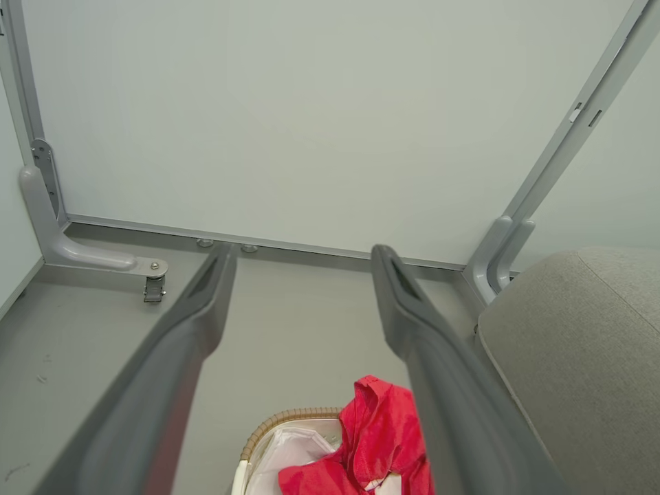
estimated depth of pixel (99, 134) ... 21 inches
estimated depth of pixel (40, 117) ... 20 inches
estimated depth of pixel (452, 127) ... 26 inches
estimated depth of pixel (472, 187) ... 29 inches
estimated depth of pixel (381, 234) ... 31 inches
